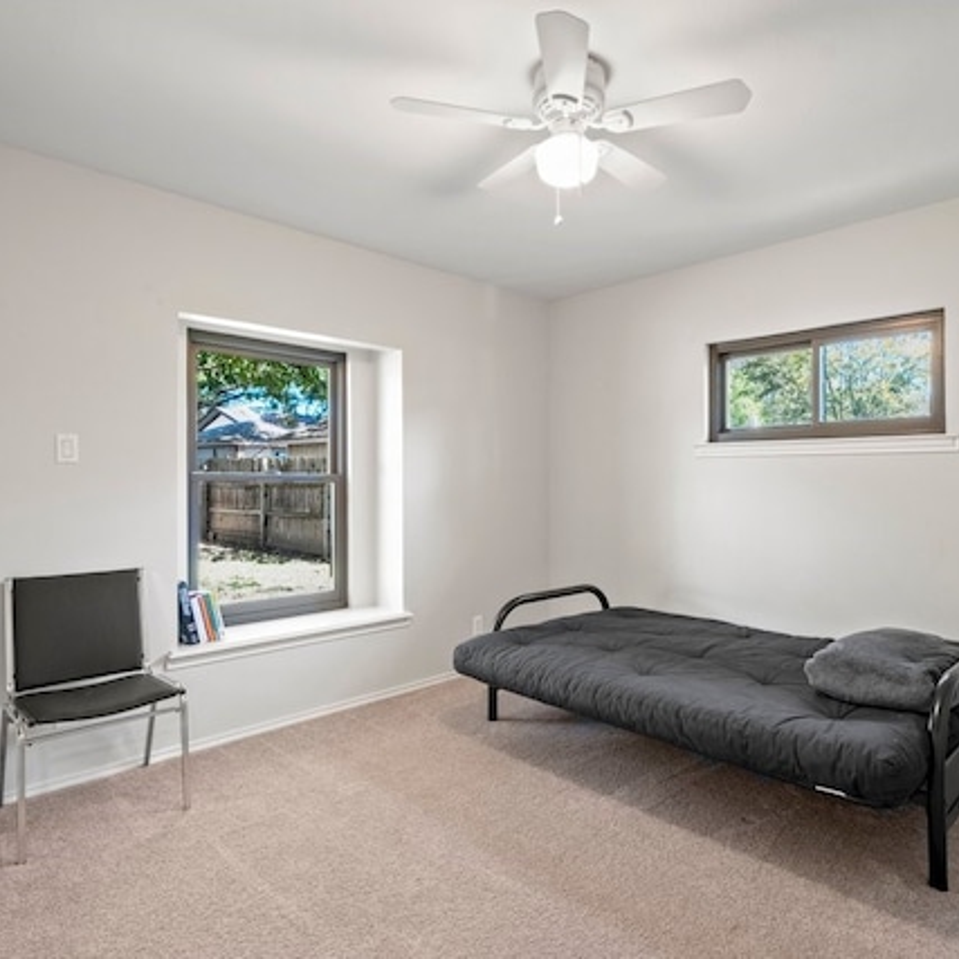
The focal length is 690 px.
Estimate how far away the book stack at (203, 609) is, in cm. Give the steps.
Opposite edges: (187, 582), (187, 645)
Physical span ≈ 28.7 cm
Span in pixels = 645 − 582 = 63 px
Depth = focal length × physical span ÷ span in pixels = 690 × 28.7 ÷ 63 = 314.3 cm
